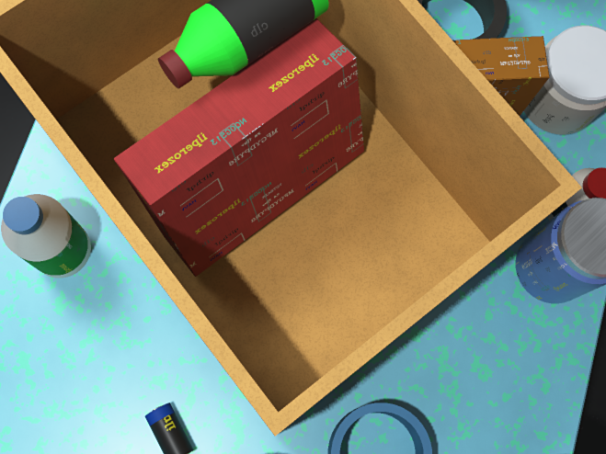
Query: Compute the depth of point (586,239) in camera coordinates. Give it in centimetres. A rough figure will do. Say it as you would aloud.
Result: seventy-four centimetres
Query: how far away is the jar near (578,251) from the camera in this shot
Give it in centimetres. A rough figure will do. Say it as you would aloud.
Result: seventy-three centimetres
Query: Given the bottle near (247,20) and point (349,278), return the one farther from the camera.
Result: point (349,278)
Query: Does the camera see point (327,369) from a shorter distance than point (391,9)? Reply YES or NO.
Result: NO
